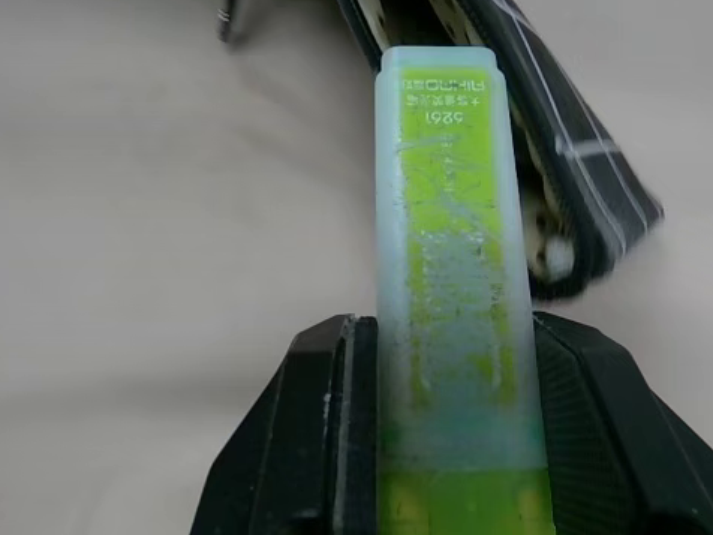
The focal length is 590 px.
is pixel (x=502, y=128) behind pixel (x=631, y=450) depth-wise
Yes or no?
Answer: yes
How far off is pixel (x=510, y=373) from whoever took this picture? In centimeters, please. Tell me briefly.
Answer: I'd say 8.4 cm.
camera to pixel (x=505, y=345) distance pls
In centimeters, please. Tell me briefly.
Answer: Around 8.6 cm.
Where along the depth axis is pixel (x=231, y=200), counting from the camera? In centimeters, please. Tell me briefly.
Answer: Roughly 16.8 cm from the viewpoint.
How far does pixel (x=523, y=264) lie from the point of view of this shot? In centimeters, please. Tell me briefly.
Answer: Looks like 9.4 cm.
what depth is pixel (x=508, y=405) at
In centimeters, please. Tell me briefly.
Answer: I'd say 8.2 cm.
Give an estimate of the distance between pixel (x=502, y=128) and pixel (x=508, y=405). In centimeters, please. Tell me briefly.
Answer: ~5.0 cm
